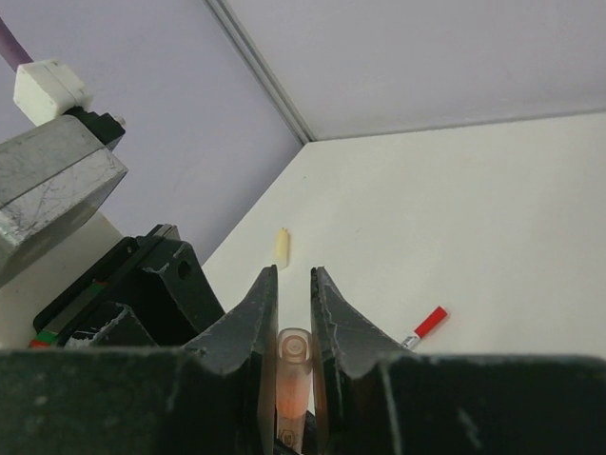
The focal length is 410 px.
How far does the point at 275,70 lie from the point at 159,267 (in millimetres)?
817

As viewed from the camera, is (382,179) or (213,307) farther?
(382,179)

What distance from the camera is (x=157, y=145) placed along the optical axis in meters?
0.789

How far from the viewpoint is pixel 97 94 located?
0.711 metres

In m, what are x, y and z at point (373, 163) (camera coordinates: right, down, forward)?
(0.128, -0.118, 0.755)

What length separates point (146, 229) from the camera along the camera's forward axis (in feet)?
2.599

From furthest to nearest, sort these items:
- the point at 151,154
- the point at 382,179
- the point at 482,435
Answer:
the point at 151,154 → the point at 382,179 → the point at 482,435

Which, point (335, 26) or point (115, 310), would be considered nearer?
point (115, 310)

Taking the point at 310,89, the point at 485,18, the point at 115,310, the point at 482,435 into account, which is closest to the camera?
the point at 482,435

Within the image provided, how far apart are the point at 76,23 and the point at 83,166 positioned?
2.377 feet

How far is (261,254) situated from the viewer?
737 millimetres

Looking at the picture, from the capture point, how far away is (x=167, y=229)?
0.598 feet

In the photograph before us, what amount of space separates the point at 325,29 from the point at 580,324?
60.5 cm

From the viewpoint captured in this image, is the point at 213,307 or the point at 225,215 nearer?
the point at 213,307

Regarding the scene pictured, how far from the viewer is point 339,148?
0.863 m

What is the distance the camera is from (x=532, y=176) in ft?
1.721

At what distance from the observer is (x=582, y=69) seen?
538 mm

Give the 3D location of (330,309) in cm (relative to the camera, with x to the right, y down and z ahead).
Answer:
(0.7, 2.0, 10.1)

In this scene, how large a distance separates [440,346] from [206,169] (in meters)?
0.607

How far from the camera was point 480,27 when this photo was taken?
0.573m

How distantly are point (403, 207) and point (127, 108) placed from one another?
524mm

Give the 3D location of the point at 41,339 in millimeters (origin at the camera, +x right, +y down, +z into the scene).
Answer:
(-90, 39, 140)

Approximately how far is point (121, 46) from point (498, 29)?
2.022ft
